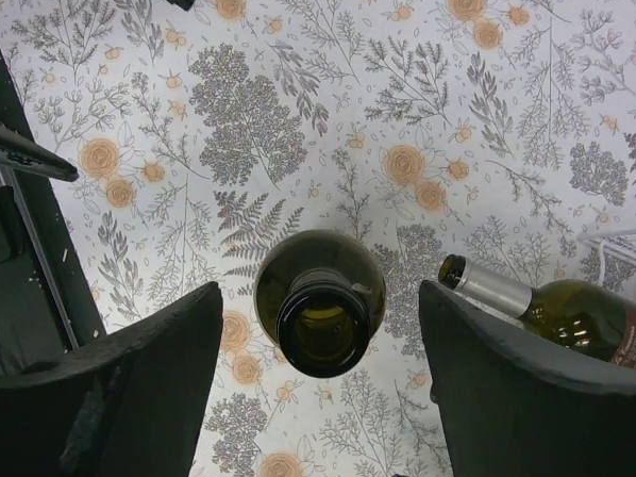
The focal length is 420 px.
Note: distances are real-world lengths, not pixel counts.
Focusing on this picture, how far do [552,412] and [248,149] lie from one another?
15.28 inches

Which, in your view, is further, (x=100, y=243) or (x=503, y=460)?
(x=100, y=243)

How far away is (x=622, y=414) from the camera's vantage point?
4.8 centimetres

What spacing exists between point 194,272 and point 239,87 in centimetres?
19.0

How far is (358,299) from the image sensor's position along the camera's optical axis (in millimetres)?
123

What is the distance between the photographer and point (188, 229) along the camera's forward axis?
1.359 feet

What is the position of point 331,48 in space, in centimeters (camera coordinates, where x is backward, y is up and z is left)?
(-42.2, 19.3, -1.4)

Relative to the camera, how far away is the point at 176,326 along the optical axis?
0.10 m

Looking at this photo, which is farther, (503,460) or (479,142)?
(479,142)

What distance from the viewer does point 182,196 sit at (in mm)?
416

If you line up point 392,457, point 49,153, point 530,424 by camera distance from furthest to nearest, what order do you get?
point 392,457, point 49,153, point 530,424

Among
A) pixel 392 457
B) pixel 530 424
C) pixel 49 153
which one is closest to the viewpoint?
pixel 530 424

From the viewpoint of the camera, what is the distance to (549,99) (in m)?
0.42

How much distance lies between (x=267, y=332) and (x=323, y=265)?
5.1cm

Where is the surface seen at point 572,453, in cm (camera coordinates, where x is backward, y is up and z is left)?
(-6.0, -3.1, -3.7)

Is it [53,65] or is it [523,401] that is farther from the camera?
[53,65]

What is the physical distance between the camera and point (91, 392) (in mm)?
67

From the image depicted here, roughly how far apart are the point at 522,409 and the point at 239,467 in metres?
0.40

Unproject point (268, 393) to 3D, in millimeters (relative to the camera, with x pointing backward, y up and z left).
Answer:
(-408, -152, 48)

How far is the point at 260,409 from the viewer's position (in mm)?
407

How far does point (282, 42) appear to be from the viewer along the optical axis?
0.42 meters

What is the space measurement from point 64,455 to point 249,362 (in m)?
0.36

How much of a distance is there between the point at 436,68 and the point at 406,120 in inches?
2.47
